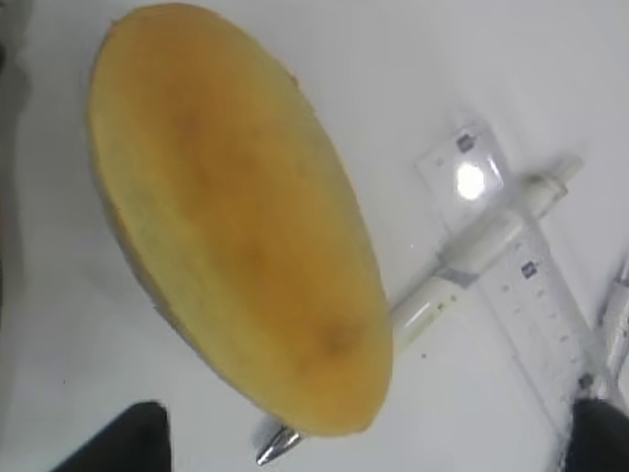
Prompt: Straight-line distance, the surface at (x=96, y=404) to the bread near (x=235, y=213) (metres)?
Response: Approximately 0.097 m

Prompt: What's the camera's distance to the bread near (x=235, y=213) (metres)?
Response: Approximately 0.170 m

Prompt: depth from camera for the surface at (x=346, y=208)
I need it in metres.
Response: Approximately 0.186 m

Prompt: The surface at (x=141, y=296) and the surface at (x=305, y=231): which is further from the camera?
Response: The surface at (x=141, y=296)

